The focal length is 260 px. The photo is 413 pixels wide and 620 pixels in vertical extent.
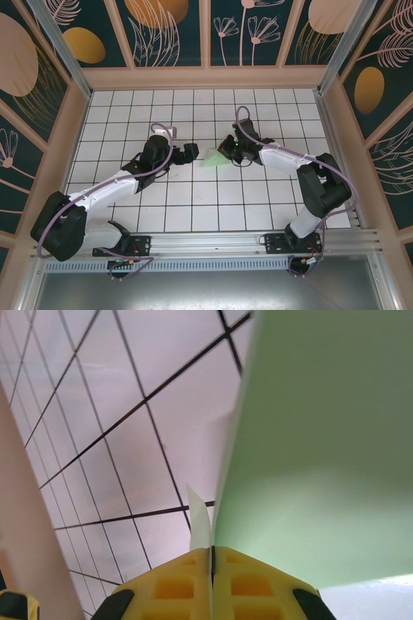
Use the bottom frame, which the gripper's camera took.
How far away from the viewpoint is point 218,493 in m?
0.190

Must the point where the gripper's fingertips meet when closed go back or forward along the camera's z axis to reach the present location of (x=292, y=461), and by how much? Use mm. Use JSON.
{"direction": "forward", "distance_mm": 47}

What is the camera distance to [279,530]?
0.155 m

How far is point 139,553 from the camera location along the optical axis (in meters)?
0.308

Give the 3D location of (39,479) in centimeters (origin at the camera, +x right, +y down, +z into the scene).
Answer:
(-37.6, 2.6, 56.7)

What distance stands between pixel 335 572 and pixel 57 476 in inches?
18.55

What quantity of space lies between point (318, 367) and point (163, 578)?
0.114 metres

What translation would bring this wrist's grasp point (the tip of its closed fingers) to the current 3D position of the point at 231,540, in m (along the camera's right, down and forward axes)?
(0.016, 0.018, 0.089)

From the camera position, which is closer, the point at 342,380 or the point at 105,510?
the point at 342,380

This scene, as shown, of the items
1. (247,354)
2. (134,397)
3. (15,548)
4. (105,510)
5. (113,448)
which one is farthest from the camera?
(15,548)

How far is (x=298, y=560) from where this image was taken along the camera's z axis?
0.152 meters

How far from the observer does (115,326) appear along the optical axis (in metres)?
0.226

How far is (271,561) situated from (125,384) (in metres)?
0.196

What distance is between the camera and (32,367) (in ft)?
1.324

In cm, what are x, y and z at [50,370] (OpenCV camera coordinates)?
(-22.1, -13.8, 35.7)

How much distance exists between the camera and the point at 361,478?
0.392 ft

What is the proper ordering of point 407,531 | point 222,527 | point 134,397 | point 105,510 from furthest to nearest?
point 105,510
point 134,397
point 222,527
point 407,531

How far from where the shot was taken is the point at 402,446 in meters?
0.106

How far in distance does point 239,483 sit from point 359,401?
0.082m

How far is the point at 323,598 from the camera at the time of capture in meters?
0.152

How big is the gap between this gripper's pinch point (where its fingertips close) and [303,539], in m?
0.076

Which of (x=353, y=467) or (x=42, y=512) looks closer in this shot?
(x=353, y=467)

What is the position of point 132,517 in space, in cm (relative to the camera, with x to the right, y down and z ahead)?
(-8.7, 5.8, 29.7)

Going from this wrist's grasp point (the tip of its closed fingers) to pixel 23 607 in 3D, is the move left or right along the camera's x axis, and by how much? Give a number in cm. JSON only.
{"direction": "left", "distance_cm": 13.5}

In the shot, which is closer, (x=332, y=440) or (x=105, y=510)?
(x=332, y=440)

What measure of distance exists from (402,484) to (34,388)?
508 millimetres

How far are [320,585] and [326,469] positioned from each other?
71 mm
